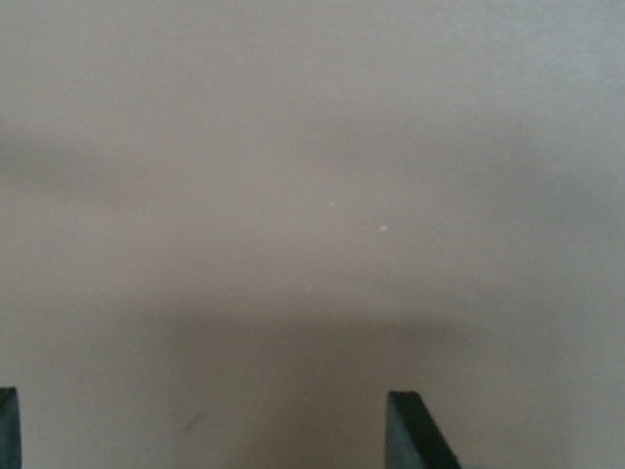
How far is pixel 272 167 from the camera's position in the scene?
0.364m

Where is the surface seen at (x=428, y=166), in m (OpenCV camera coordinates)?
(0.067, -0.041, 0.376)

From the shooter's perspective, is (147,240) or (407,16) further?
(147,240)

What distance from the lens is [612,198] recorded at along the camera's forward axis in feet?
1.306

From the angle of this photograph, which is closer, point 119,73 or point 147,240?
point 119,73

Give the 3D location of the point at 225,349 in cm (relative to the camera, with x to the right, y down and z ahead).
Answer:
(-5.7, 7.4, 40.6)

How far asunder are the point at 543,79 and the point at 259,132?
16.5 cm

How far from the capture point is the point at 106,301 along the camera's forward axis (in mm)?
383

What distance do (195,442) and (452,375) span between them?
179mm

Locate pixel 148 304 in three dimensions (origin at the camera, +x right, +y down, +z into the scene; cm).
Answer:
(-10.4, 4.4, 38.7)

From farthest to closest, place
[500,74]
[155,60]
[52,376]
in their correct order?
[52,376] → [500,74] → [155,60]

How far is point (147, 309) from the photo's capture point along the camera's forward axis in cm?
38.8

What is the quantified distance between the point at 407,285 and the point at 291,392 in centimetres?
10.6

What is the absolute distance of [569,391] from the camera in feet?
1.471

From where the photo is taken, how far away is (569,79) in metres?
0.367

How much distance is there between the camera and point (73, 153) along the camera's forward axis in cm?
34.6

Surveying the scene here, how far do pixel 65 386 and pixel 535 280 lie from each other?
1.022ft

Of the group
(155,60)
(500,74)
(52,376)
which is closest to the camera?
(155,60)

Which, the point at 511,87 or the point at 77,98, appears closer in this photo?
the point at 77,98

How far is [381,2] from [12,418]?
0.916 ft

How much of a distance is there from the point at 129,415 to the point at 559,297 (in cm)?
29.2

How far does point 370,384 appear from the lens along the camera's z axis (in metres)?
0.428

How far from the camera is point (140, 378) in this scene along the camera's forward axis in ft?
1.334
